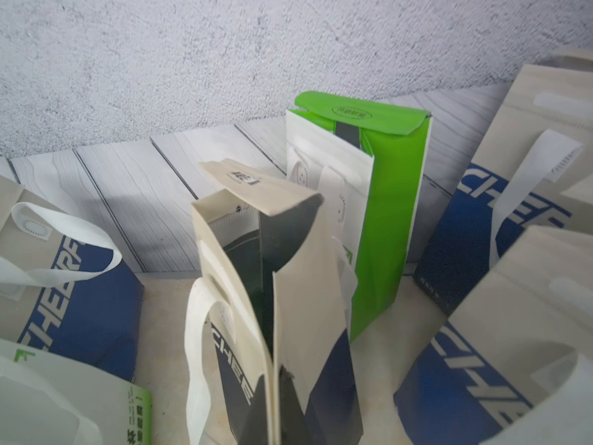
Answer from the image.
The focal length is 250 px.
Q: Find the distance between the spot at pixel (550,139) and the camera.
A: Maybe 22.1 cm.
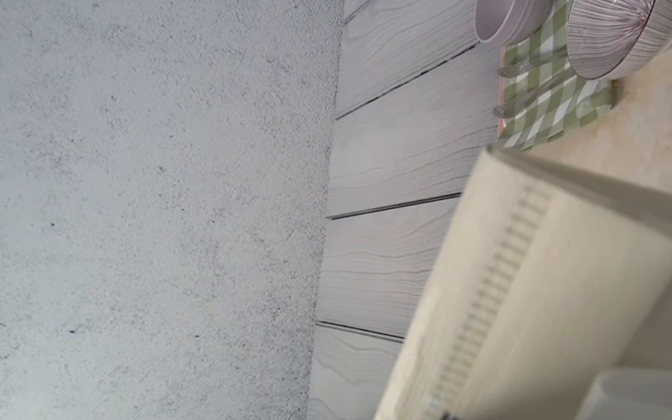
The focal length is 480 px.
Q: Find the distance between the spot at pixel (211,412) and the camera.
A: Maybe 61.2 cm.
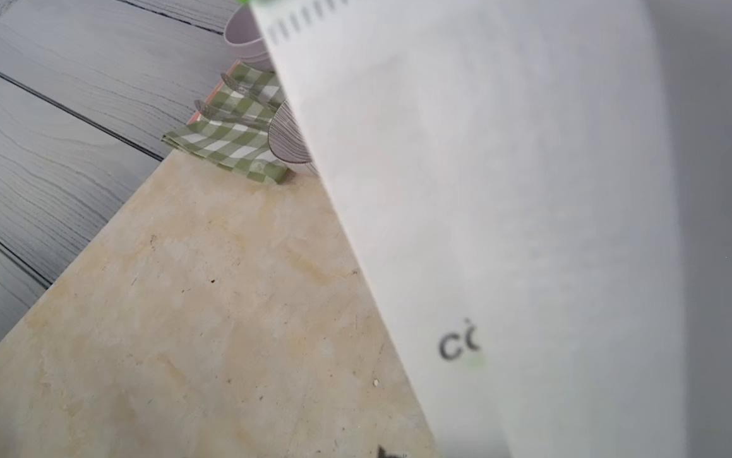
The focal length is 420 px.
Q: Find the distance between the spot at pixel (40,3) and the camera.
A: Maybe 42.1 cm.
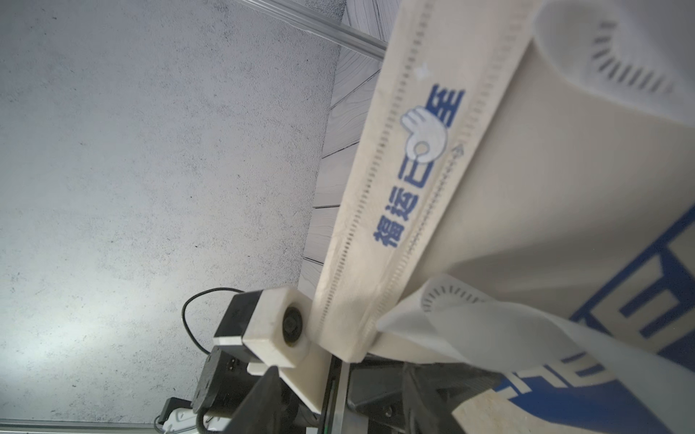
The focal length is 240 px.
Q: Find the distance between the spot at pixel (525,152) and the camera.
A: Maybe 6.5 cm.
